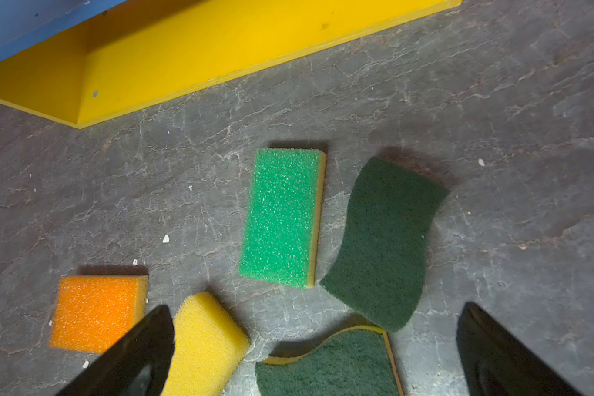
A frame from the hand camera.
Along the direction of approach, how far does the dark green wavy sponge at column 337, row 385 lie ahead of the tips in cm?
6.1 centimeters.
The yellow sponge at column 210, row 342 is how far from the camera in cm?
25.6 centimeters.
Before approaching the yellow sponge at column 210, row 342, how far must I move horizontally and vertically to be lined up in cm?
8.6 centimeters left, 16.3 centimeters down.
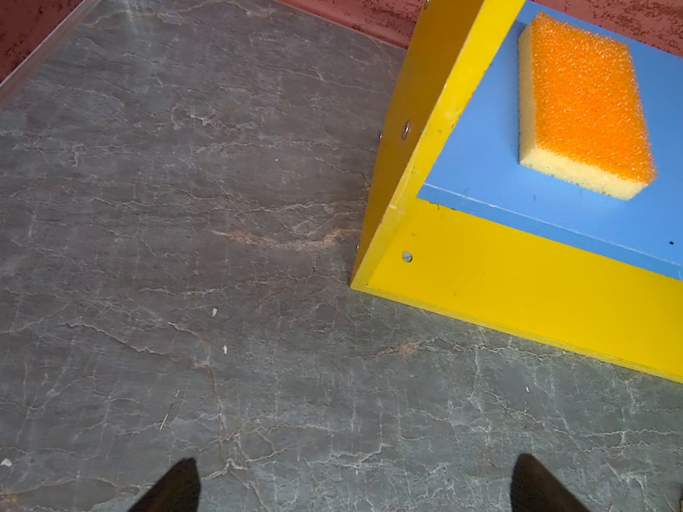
Along the direction of approach, how far does the orange-topped sponge at column 583, row 131 lie ahead of the tips in cm?
15.5 centimeters.
Before approaching the orange-topped sponge at column 583, row 131, how far must I move horizontally and vertically to be lined up in cm?
13.0 centimeters right, 5.6 centimeters up.
